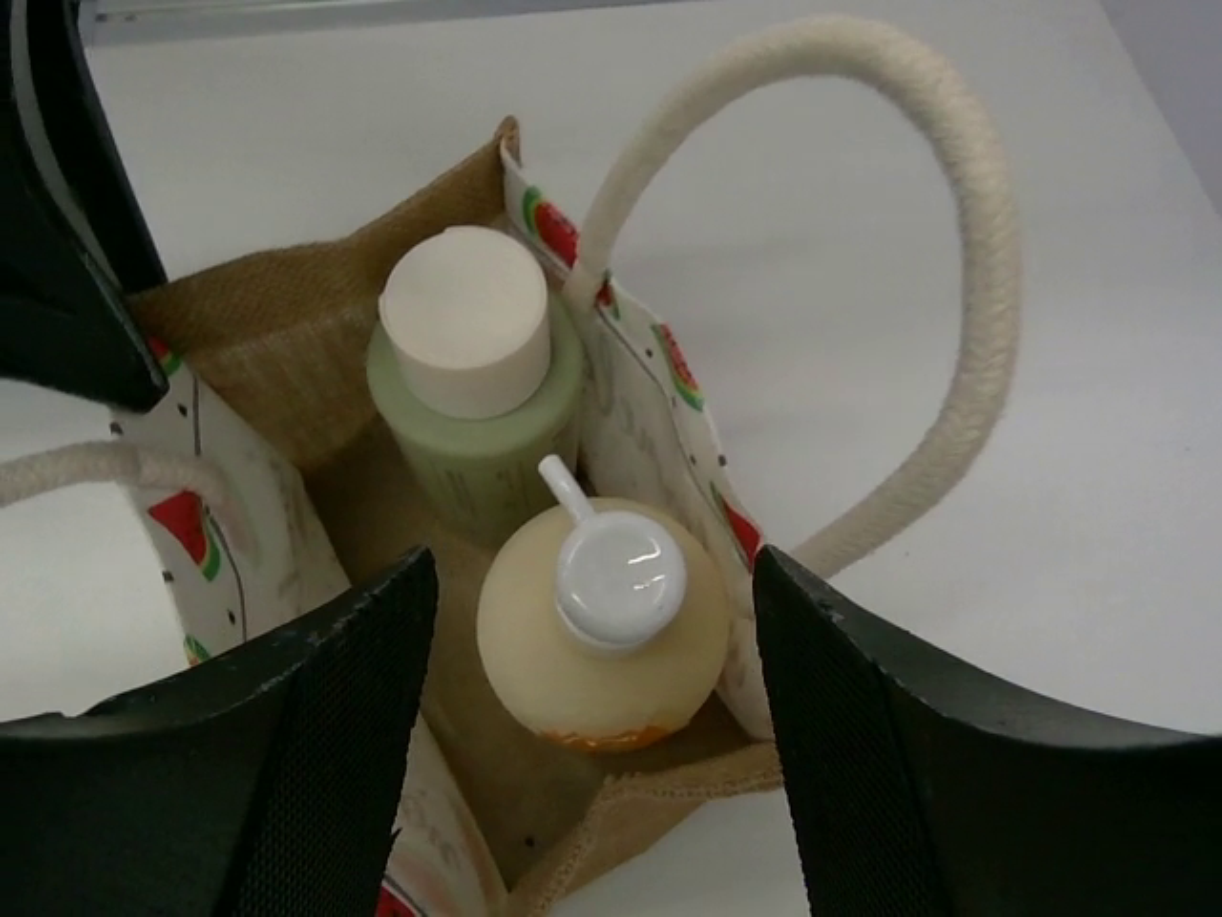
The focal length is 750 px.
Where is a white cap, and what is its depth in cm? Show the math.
Location: (464, 297)
Endpoints: (459, 228), (470, 419)
Apparent size = √((470 − 459)² + (419 − 228)²) = 191 px
Real size ≈ 5.5 cm
Depth = focal length × real size ÷ apparent size = 750 × 5.5 ÷ 191 = 21.6 cm
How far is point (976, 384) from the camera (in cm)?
12.9
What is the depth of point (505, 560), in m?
0.219
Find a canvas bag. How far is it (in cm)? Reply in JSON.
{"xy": [273, 325], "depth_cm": 22.8}
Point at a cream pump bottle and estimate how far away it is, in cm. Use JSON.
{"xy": [604, 602], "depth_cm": 17.0}
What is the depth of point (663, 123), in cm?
16.6
